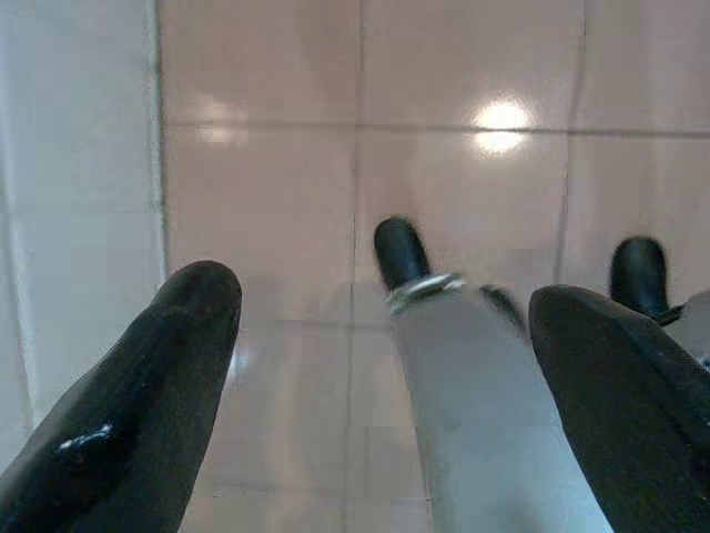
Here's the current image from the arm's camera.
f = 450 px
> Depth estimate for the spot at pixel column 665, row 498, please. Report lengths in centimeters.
6.3 centimetres
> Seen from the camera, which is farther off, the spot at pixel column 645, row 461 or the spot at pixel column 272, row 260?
The spot at pixel column 272, row 260
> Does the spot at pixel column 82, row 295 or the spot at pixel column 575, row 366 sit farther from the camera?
The spot at pixel column 82, row 295
